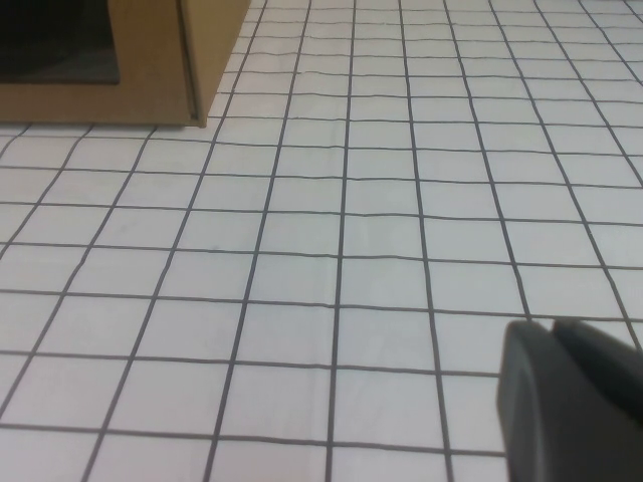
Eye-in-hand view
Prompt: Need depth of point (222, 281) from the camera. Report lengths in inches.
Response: 12.9 in

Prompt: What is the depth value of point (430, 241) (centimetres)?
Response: 35.1 cm

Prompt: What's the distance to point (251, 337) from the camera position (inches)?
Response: 11.7 in

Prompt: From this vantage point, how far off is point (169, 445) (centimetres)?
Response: 25.4 cm

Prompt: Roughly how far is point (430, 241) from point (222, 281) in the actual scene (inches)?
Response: 4.8 in

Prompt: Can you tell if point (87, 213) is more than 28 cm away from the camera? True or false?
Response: True

